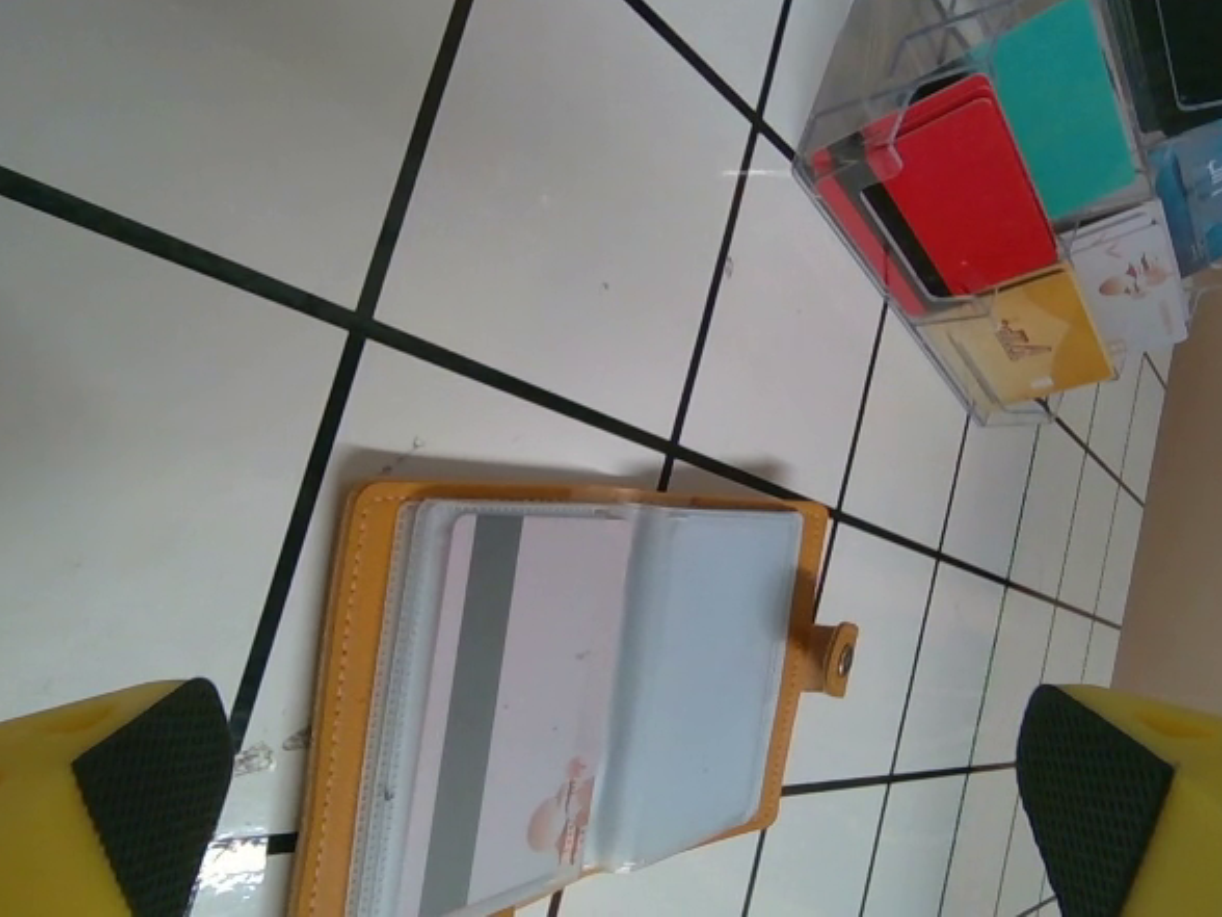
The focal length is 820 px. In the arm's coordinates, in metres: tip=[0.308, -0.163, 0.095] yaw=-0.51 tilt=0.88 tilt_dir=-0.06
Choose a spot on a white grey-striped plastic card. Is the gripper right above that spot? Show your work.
White grey-striped plastic card: pixel (495, 710)
Where the gripper would land: (280, 569)
Error right in the picture ≈ 0.041 m
Error up in the picture ≈ -0.038 m
Picture right, in the arm's axes = (cos(yaw), sin(yaw)) = (cos(-0.51), sin(-0.51)) = (0.873, -0.488)
Picture up, in the arm's axes = (-sin(yaw), cos(yaw)) = (0.488, 0.873)
Move = error right × picture right + error up × picture up = 0.041 × (0.873, -0.488) + (-0.038) × (0.488, 0.873) = (0.017, -0.053) m
Target = tip + move = (0.308, -0.163) + (0.017, -0.053) = (0.325, -0.216) m
Distance to move = √(0.017² + (-0.053)²) = 0.056 m
Lined up (within 0.02 m)? 0.056 ≥ 0.02, so no
